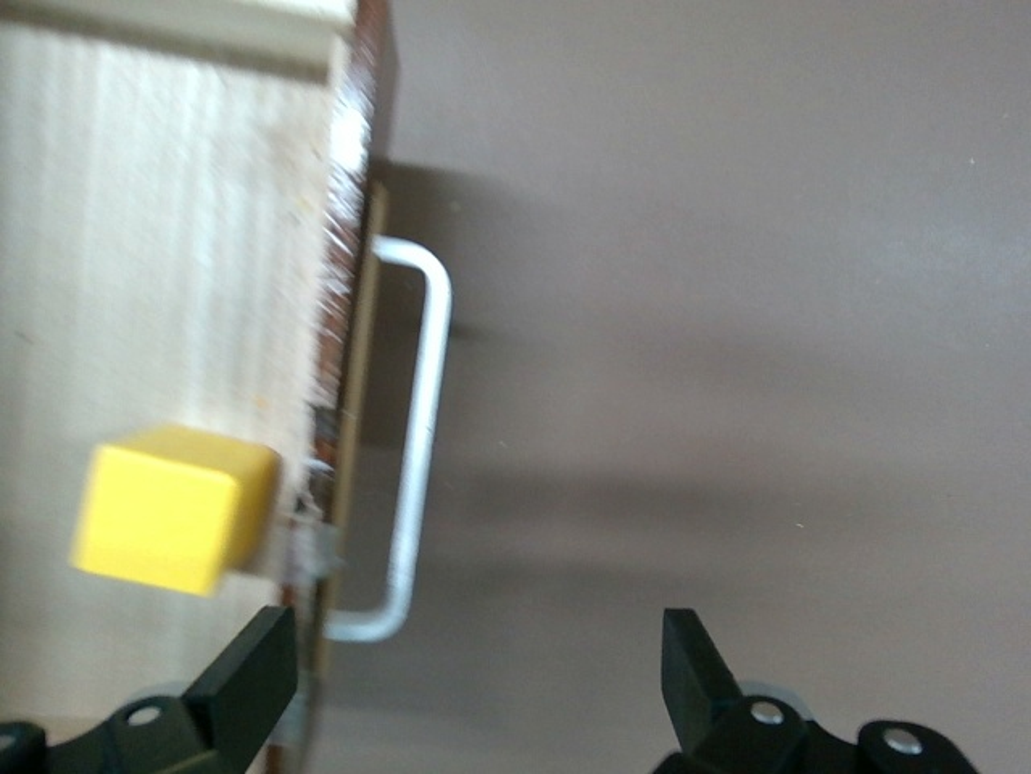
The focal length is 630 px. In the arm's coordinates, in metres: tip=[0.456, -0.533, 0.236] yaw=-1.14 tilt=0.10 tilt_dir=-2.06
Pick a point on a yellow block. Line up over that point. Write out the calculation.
Yellow block: at (178, 500)
Where the gripper would land: (481, 428)
Error right in the image ≈ -0.111 m
Error up in the image ≈ 0.014 m (measured in the arm's xy plane; from this camera angle, the point appears below the landing spot)
Image right, in the arm's axes = (cos(yaw), sin(yaw)) = (cos(-1.14), sin(-1.14)) = (0.418, -0.909)
Image up, in the arm's axes = (-sin(yaw), cos(yaw)) = (0.909, 0.418)
Move = error right × image right + error up × image up = -0.111 × (0.418, -0.909) + 0.014 × (0.909, 0.418) = (-0.034, 0.107) m
New position = tip + move = (0.456, -0.533) + (-0.034, 0.107) = (0.422, -0.426) m
Length of the move = √((-0.034)² + 0.107²) = 0.112 m
Already lined up (within 0.02 m)? 0.112 ≥ 0.02, so no
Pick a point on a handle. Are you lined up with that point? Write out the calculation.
Handle: at (345, 624)
Where the gripper would land: (481, 428)
Error right in the image ≈ -0.059 m
Error up in the image ≈ -0.050 m
Image right, in the arm's axes = (cos(yaw), sin(yaw)) = (cos(-1.14), sin(-1.14)) = (0.418, -0.909)
Image up, in the arm's axes = (-sin(yaw), cos(yaw)) = (0.909, 0.418)
Move = error right × image right + error up × image up = -0.059 × (0.418, -0.909) + (-0.050) × (0.909, 0.418) = (-0.070, 0.033) m
New position = tip + move = (0.456, -0.533) + (-0.070, 0.033) = (0.386, -0.500) m
Length of the move = √((-0.070)² + 0.033²) = 0.077 m
Lined up (within 0.02 m)? 0.077 ≥ 0.02, so no
